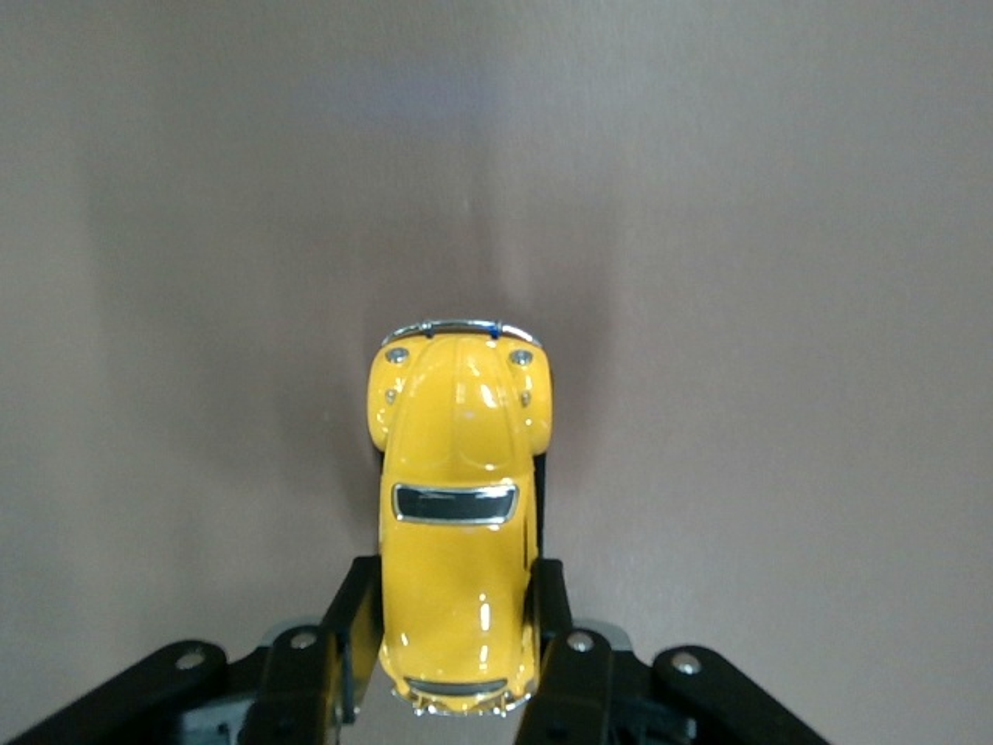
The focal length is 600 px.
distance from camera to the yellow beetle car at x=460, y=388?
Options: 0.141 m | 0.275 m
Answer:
0.141 m
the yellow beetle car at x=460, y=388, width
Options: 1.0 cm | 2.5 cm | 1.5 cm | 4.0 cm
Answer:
4.0 cm
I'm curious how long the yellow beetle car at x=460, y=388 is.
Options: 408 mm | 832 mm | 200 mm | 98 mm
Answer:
98 mm
